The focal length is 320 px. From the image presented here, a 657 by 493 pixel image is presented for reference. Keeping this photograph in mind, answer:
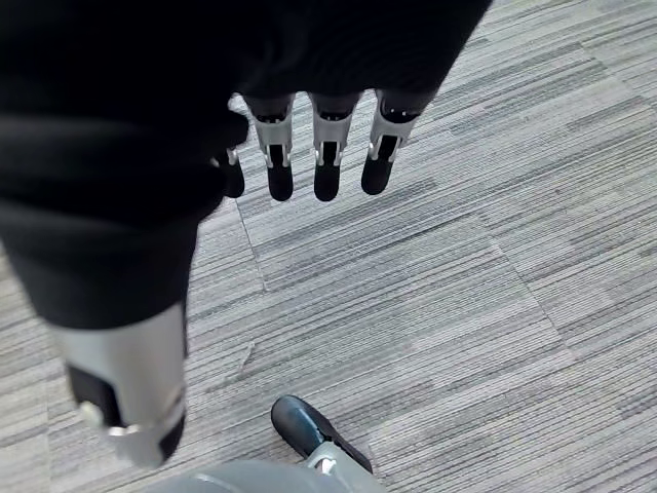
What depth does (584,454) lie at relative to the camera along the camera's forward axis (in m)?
0.487

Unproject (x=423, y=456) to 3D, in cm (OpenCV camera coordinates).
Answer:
(16.4, 30.9, 52.0)

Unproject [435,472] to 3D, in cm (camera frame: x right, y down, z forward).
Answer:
(18.1, 33.1, 51.2)

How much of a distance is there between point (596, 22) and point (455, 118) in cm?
42.1

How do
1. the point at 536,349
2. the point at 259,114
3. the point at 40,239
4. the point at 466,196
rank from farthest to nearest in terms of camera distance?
the point at 466,196 → the point at 536,349 → the point at 259,114 → the point at 40,239

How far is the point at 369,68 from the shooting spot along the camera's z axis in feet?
0.213

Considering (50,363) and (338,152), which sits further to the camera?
(50,363)

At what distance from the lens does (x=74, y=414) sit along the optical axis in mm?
621

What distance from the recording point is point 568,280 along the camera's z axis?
564mm

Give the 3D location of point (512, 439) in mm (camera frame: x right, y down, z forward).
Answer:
(301, 274, 508)

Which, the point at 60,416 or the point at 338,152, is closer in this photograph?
the point at 338,152

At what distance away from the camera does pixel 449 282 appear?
590mm

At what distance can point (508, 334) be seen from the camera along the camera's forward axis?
0.551 meters

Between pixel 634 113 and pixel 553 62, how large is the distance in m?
0.197

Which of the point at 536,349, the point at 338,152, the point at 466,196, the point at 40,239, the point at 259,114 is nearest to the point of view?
the point at 40,239

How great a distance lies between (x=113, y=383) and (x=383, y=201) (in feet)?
2.058

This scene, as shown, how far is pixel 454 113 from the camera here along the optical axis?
27.42 inches

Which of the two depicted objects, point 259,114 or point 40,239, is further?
point 259,114

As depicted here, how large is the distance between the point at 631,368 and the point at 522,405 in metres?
0.182

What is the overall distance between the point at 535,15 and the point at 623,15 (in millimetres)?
198

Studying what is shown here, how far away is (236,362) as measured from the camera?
0.604 meters

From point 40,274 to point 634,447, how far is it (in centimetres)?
72.3

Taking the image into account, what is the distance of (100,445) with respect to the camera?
59.5 centimetres
